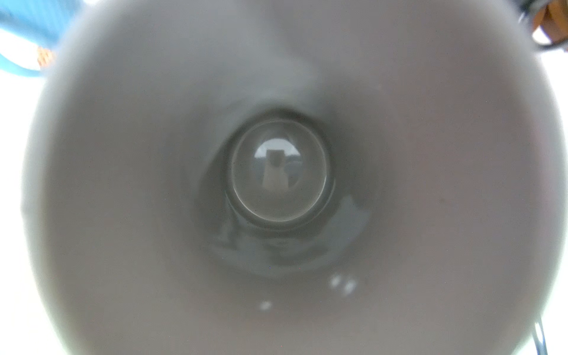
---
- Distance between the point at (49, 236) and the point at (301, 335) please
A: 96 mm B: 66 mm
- B
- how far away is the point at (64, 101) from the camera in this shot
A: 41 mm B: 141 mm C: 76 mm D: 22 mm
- A
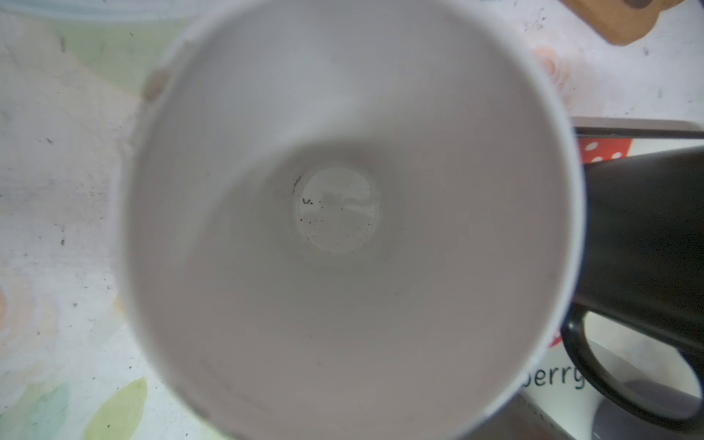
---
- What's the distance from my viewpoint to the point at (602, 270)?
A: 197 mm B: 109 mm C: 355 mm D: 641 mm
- B
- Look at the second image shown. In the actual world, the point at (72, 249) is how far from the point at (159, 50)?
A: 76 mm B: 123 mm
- B
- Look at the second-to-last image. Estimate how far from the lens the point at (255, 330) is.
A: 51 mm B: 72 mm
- B
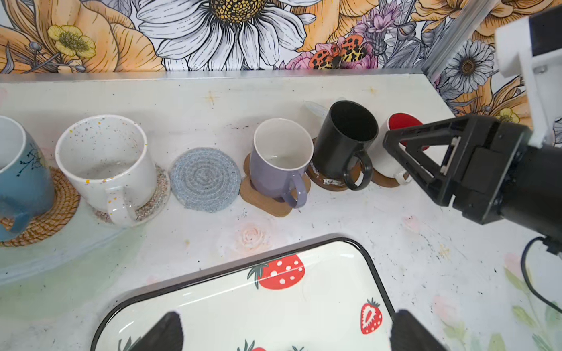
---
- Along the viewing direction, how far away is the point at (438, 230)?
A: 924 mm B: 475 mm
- B
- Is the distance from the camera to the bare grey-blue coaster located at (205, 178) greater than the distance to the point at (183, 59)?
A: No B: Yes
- A
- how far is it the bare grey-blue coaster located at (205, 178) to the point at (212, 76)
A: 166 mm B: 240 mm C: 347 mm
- B
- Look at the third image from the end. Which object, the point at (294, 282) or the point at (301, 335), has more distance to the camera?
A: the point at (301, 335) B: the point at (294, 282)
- B
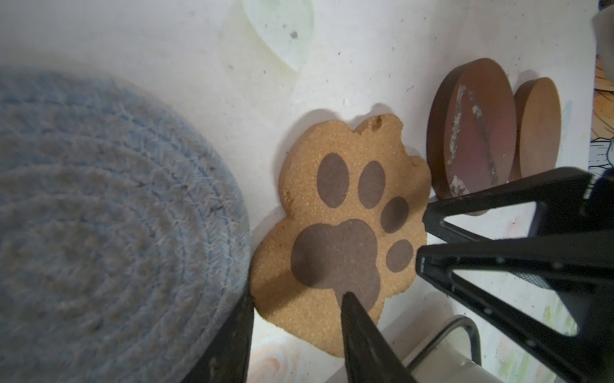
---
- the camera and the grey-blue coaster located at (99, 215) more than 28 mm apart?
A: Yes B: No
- A
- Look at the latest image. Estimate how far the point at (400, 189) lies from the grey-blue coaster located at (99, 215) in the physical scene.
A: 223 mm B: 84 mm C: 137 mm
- C
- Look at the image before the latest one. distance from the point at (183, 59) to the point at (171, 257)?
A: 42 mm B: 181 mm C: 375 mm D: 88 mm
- C
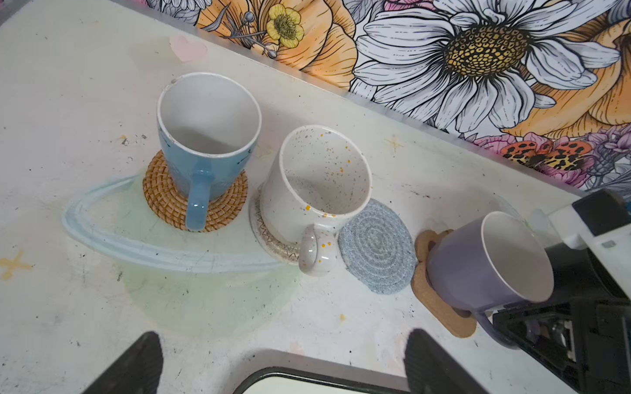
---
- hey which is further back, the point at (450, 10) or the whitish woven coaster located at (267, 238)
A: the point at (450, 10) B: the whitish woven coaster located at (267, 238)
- A
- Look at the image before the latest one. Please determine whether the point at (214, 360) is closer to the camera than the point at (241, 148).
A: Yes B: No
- A
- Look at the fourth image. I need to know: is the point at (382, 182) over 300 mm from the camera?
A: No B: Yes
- A
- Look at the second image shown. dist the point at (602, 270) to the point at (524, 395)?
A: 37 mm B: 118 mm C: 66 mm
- B
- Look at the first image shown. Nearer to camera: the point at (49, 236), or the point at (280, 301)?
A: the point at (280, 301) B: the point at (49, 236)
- B
